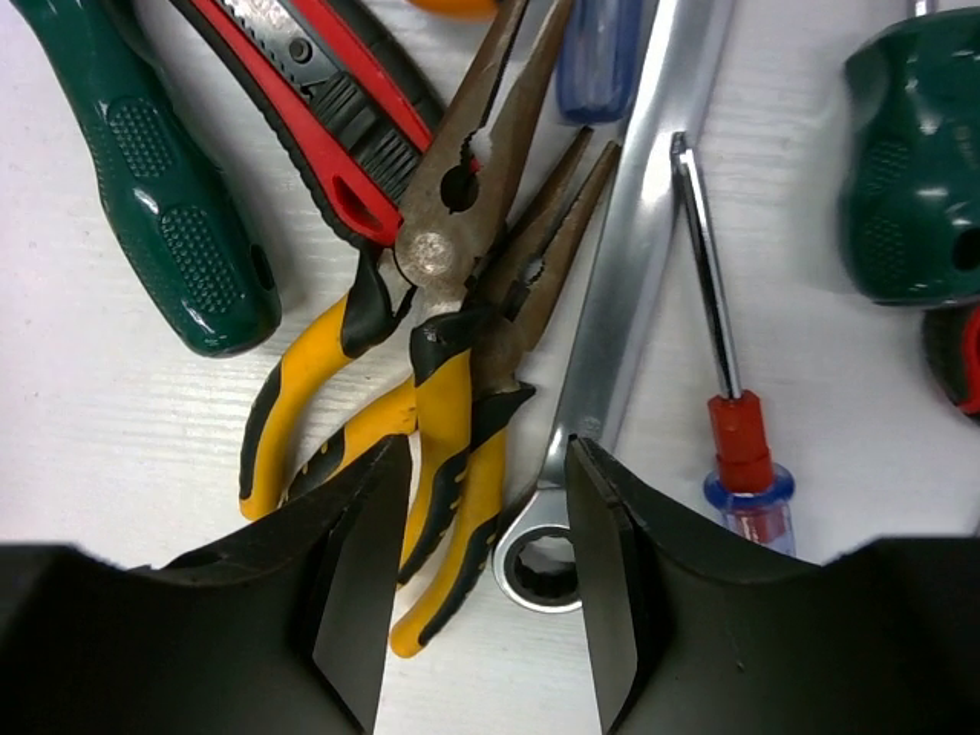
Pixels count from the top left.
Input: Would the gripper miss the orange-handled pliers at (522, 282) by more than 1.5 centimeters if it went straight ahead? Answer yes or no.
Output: yes
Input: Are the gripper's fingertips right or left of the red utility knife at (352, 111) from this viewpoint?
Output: right
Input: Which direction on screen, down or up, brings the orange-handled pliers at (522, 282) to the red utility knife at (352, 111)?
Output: up
